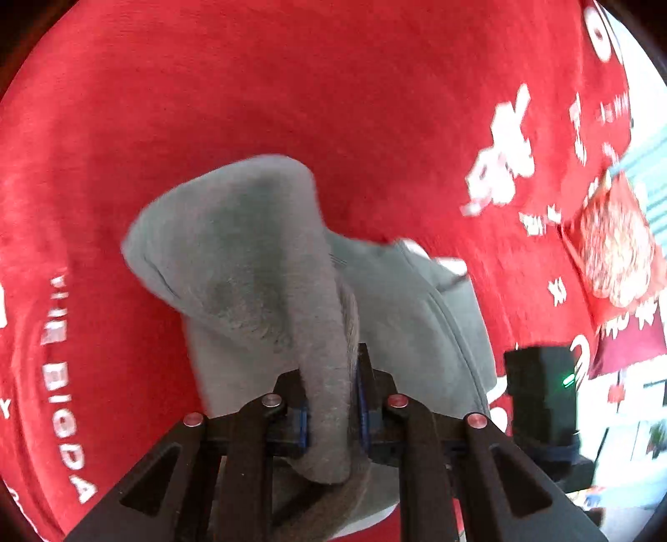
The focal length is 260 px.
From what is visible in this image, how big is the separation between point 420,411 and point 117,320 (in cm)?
26.5

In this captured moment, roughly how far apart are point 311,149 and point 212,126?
81 millimetres

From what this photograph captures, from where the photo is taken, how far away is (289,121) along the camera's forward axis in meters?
0.159

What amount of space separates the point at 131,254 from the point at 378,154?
0.720ft

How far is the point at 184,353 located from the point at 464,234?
43.1 cm

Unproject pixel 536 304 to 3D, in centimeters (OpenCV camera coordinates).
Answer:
(42.1, 4.7, 41.6)

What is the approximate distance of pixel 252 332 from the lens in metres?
0.177

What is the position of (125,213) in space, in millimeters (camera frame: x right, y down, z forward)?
(-180, -59, 159)

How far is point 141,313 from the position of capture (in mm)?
195

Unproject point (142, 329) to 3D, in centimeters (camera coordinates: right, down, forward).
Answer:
(-18.3, 4.4, 19.0)

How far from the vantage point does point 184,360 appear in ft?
0.640

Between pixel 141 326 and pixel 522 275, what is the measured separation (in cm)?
62.2

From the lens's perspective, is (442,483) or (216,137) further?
(216,137)

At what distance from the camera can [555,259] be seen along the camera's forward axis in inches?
19.23

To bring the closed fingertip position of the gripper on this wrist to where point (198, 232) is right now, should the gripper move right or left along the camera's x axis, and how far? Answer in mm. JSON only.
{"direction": "left", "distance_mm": 85}

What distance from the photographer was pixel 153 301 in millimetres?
202

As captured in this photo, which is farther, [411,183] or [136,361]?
[411,183]

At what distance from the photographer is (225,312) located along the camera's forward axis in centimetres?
17.5

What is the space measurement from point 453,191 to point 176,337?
0.356 meters

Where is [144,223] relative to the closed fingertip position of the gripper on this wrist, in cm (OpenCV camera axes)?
(-12.7, -7.4, 0.3)

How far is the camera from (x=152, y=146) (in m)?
0.130

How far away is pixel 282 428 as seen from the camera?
6.8 centimetres

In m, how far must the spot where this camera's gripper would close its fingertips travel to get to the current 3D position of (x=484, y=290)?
0.335

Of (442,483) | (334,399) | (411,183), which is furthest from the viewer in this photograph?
(411,183)

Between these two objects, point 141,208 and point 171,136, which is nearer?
point 171,136

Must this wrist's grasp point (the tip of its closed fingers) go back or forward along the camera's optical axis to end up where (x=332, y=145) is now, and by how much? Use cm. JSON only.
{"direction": "forward", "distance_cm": 5.8}

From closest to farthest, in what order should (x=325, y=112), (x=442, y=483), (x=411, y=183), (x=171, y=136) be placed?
(x=442, y=483)
(x=171, y=136)
(x=325, y=112)
(x=411, y=183)
